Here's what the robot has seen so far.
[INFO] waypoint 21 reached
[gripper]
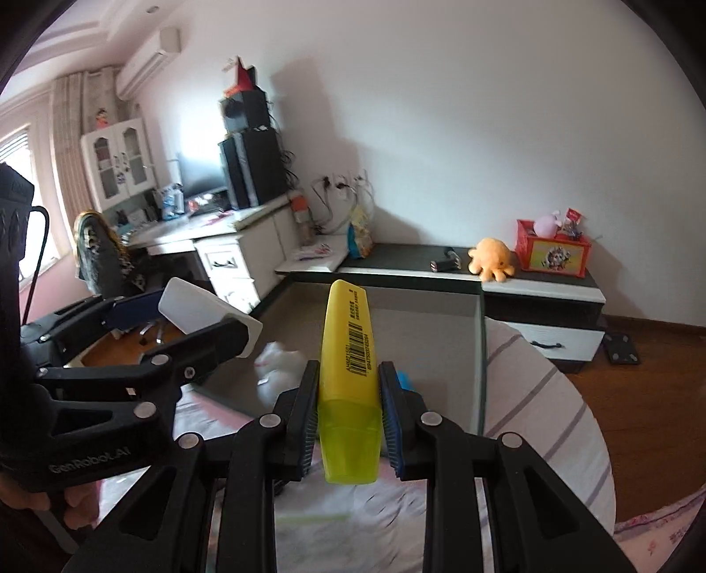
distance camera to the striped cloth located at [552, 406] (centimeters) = 20.4
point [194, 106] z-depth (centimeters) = 125.9
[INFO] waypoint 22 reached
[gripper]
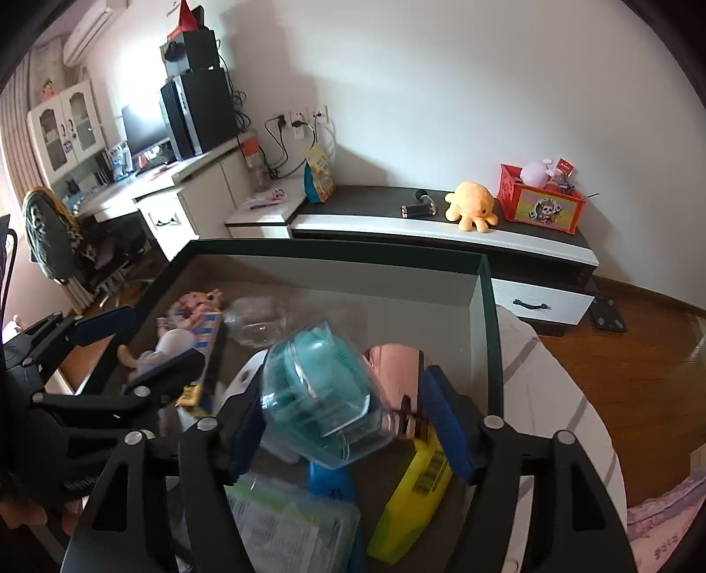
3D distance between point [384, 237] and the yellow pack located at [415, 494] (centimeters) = 82.1
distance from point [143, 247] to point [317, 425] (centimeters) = 182.2
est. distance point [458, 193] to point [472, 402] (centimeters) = 91.9
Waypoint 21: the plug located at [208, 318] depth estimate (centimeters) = 11.9
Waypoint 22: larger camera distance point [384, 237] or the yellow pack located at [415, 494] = point [384, 237]
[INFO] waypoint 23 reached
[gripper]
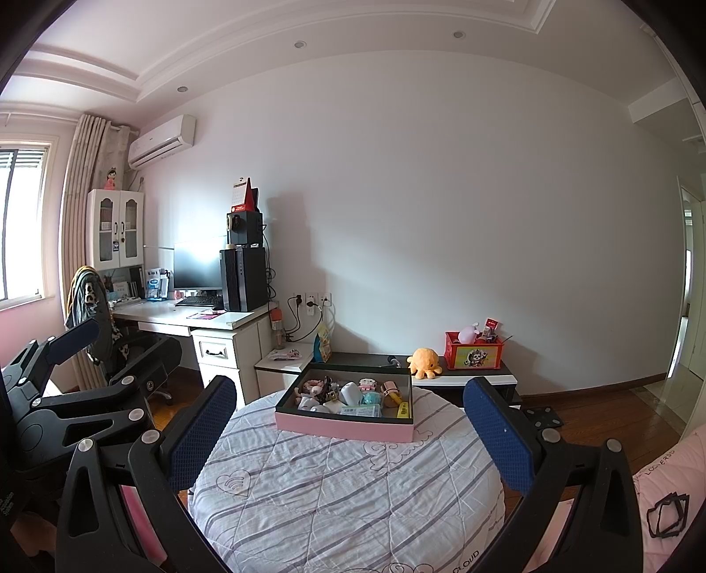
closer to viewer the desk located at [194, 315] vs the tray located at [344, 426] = tray
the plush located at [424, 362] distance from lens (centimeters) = 139.1
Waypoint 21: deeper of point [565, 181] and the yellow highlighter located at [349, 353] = point [565, 181]
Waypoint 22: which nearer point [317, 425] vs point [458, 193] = point [317, 425]
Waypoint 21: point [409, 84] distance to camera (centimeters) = 90.0
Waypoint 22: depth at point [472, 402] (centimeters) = 8.5
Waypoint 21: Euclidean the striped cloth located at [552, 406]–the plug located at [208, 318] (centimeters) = 30.5
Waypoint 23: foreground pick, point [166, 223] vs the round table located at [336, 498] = round table located at [336, 498]
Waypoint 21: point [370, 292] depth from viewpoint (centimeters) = 38.0
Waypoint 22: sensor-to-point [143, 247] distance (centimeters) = 133.4
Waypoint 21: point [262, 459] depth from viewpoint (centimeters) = 5.9
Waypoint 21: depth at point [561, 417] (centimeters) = 18.9
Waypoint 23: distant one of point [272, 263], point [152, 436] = point [272, 263]
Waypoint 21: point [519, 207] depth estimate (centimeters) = 102.6
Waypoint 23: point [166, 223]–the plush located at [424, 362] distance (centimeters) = 229.1
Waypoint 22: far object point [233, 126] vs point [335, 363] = point [233, 126]
